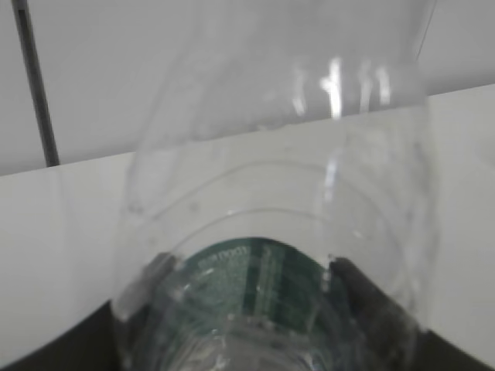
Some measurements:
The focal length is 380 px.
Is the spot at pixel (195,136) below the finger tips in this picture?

no

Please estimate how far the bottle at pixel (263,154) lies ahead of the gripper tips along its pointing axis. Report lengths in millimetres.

approx. 220 millimetres

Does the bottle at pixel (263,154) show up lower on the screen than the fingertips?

no

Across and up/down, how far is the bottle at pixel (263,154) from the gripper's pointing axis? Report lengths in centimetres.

right by 1.0 centimetres; down by 3.4 centimetres

